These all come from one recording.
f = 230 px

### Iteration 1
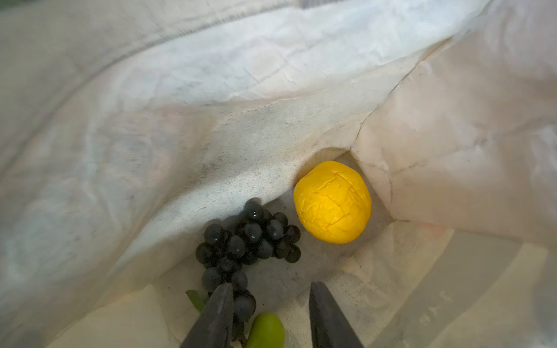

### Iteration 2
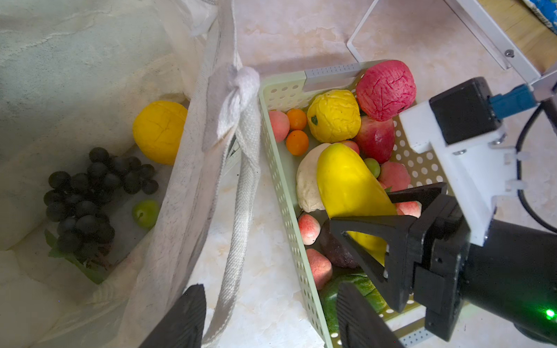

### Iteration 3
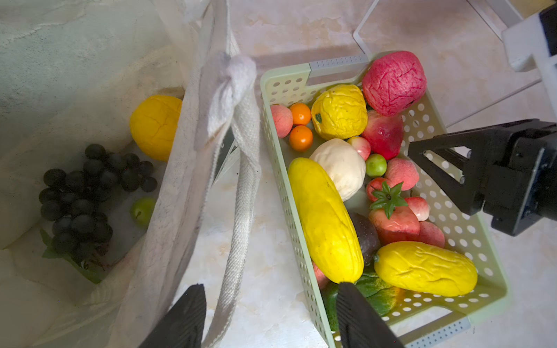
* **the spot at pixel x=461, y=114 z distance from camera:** 40.9 centimeters.
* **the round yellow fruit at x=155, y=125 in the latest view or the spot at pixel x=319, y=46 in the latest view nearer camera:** The round yellow fruit at x=155, y=125 in the latest view.
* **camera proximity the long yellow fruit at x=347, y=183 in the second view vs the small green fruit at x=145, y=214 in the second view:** The long yellow fruit.
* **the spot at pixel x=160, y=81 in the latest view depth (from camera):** 27.6 centimeters.
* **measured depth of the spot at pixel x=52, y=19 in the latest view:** 16.9 centimeters.
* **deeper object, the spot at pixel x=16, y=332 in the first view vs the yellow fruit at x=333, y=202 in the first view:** The yellow fruit at x=333, y=202 in the first view.
